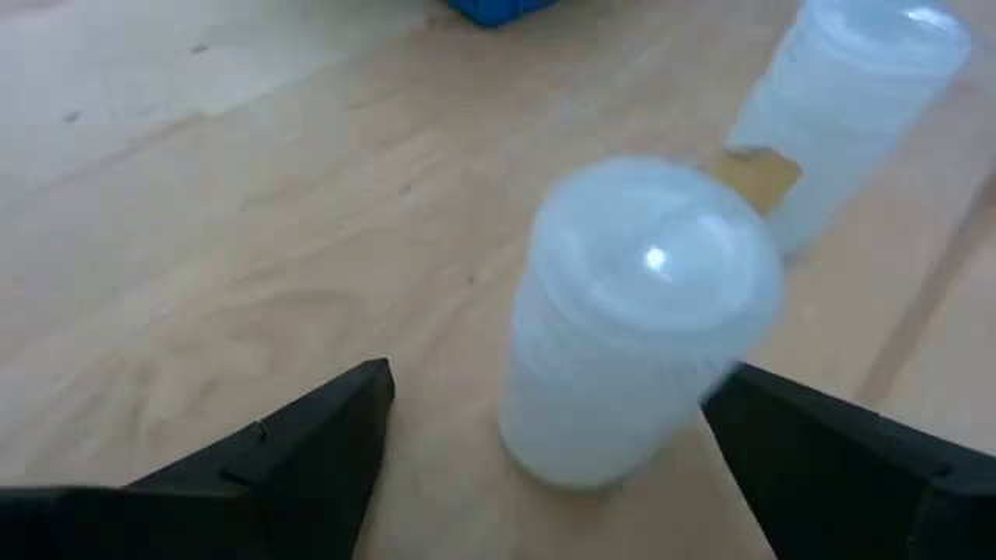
Compared with the jaws, the white bottle at (869, 56) is off to the right.
For the fingertips to be even with the white bottle at (869, 56), the arm must advance 15 mm.
